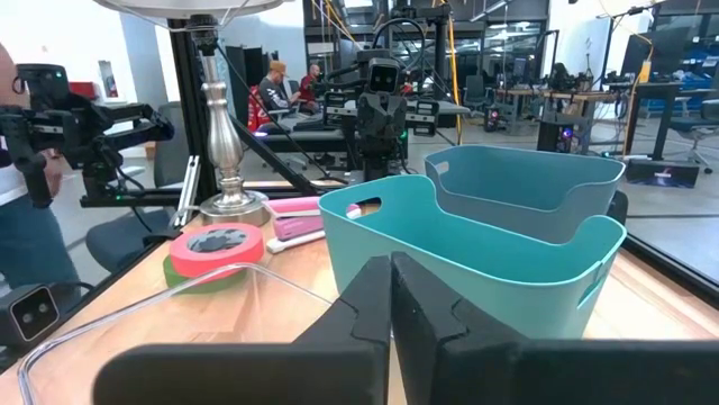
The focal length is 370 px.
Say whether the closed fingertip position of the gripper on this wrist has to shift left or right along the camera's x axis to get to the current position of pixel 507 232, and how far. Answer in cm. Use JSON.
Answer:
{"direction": "right", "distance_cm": 16.4}

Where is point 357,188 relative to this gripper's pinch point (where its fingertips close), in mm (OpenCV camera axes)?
(-9, -37, 308)

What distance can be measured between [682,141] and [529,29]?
228.2cm

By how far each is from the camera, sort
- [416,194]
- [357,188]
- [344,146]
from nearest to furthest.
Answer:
1. [357,188]
2. [416,194]
3. [344,146]

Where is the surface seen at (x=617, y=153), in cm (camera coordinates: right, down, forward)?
(292.0, -57.4, 402.7)

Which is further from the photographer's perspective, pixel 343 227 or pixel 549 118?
pixel 549 118

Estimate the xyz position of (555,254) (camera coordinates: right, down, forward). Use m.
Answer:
(0.211, 0.053, 0.383)

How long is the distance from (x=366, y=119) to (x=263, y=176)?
0.414 meters

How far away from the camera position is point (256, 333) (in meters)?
0.380

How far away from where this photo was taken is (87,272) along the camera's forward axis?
2273 mm

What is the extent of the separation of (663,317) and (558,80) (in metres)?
5.139

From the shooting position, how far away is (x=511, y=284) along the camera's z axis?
0.235 metres

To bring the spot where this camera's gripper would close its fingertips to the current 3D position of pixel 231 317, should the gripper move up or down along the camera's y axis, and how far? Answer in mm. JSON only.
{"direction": "down", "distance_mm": 107}

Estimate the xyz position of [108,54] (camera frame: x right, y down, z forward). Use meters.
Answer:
(-3.055, -1.855, 4.446)

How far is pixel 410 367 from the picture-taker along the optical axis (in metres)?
0.080

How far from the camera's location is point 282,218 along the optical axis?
0.634 m

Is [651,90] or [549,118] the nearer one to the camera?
[651,90]

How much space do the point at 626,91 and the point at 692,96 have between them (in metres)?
0.763

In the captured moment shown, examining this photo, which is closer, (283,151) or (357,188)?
(357,188)

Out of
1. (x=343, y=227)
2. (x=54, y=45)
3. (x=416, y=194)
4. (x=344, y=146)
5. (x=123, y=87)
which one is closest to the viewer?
(x=343, y=227)

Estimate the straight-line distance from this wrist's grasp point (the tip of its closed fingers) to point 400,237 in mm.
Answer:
371

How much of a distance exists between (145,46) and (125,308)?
5.678 metres

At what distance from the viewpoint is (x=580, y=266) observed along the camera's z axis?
1.193 feet

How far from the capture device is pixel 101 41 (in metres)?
4.359

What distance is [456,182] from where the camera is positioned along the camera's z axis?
0.695m

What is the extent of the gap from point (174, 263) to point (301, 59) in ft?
19.255

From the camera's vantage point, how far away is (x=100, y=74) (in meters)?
4.377
